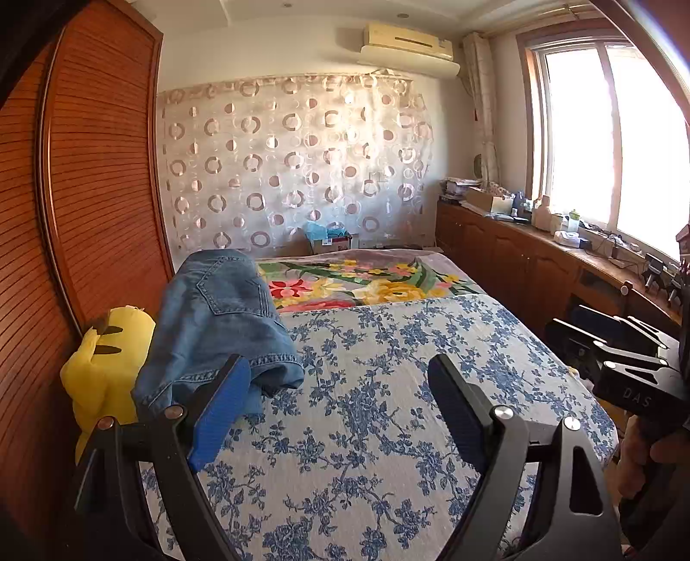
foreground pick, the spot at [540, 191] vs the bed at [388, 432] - The bed at [388, 432]
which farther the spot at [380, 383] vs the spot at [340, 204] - The spot at [340, 204]
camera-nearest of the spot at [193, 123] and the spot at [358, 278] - The spot at [358, 278]
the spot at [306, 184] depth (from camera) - 189 cm
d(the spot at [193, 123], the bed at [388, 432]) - 220 cm
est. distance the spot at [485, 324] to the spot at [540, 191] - 175 cm
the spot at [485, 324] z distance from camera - 43 cm
